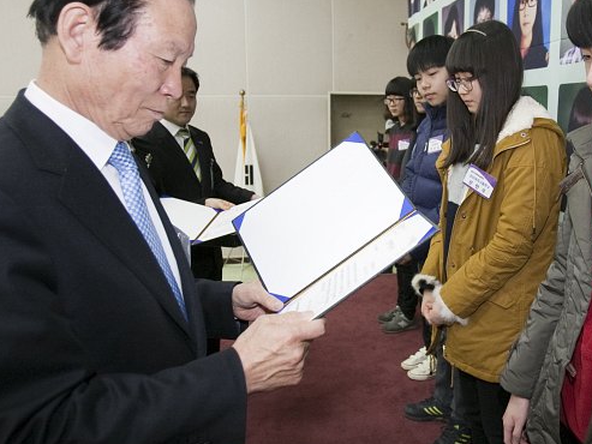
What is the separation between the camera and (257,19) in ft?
19.8

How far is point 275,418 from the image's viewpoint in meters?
2.62

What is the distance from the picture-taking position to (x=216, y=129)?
20.3 ft

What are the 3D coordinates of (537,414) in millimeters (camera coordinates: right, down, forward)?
(574, 459, 1162)

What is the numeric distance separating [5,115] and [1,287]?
323mm

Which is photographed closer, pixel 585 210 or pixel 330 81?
pixel 585 210

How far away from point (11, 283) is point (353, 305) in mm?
3696

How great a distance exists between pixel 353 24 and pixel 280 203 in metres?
5.56

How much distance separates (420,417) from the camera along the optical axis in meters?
2.49

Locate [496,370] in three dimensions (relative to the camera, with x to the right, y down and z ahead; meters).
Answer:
(0.61, 0.45, 1.51)

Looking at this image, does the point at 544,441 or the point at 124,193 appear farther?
the point at 544,441

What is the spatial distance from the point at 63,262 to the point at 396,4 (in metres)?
6.25

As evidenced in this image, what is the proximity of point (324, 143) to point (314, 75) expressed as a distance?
32.6 inches

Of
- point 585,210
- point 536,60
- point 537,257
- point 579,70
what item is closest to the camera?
point 585,210

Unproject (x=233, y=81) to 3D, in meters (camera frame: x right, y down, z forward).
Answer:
(-0.71, -1.66, 6.14)

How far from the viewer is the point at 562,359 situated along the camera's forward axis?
1.05 m

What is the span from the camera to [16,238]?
672 millimetres

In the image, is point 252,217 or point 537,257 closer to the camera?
point 252,217

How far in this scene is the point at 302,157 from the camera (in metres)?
6.35

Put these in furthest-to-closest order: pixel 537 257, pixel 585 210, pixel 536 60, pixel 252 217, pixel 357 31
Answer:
pixel 357 31
pixel 536 60
pixel 537 257
pixel 252 217
pixel 585 210

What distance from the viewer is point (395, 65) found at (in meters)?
6.24

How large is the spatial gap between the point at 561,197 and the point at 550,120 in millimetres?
231

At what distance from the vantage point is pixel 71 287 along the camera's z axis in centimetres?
73
